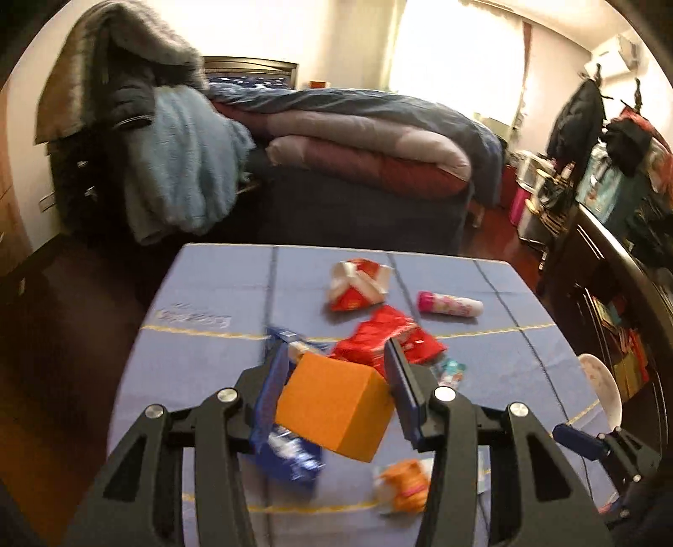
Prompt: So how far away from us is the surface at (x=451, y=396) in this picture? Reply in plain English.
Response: Its depth is about 0.071 metres.

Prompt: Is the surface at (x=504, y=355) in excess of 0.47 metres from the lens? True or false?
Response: false

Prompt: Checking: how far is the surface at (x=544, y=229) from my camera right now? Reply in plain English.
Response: Roughly 1.579 metres.

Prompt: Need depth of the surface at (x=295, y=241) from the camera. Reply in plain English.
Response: 0.772 metres from the camera.

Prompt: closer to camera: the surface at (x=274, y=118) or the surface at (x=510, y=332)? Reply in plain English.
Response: It looks like the surface at (x=510, y=332) is nearer.

